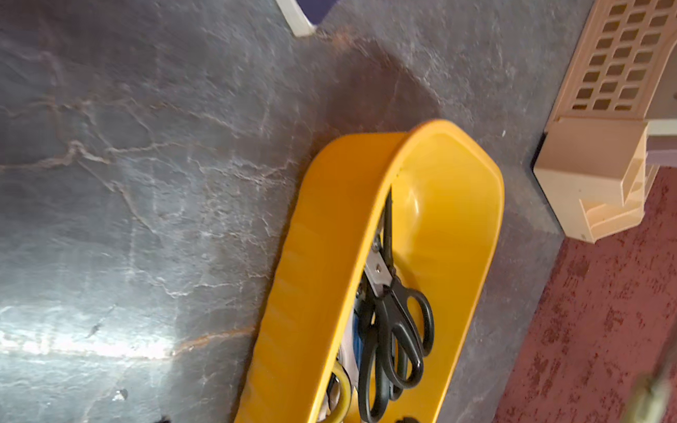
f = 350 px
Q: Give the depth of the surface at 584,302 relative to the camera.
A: ~76.6 cm
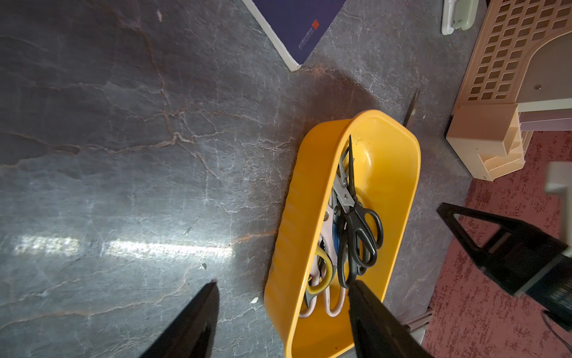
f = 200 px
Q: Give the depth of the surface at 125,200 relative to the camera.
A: ~13.9 cm
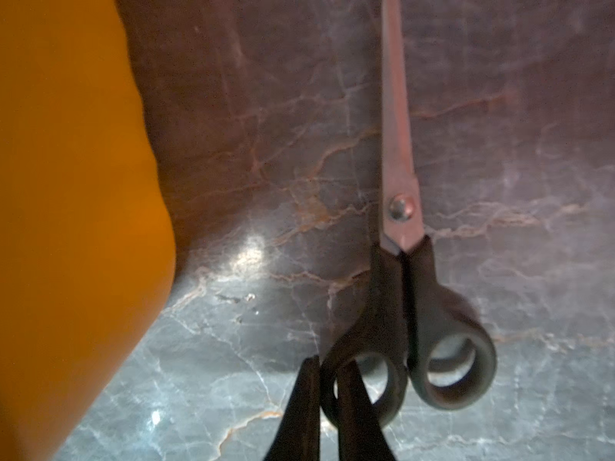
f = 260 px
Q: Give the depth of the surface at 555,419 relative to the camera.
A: ~10.8 cm
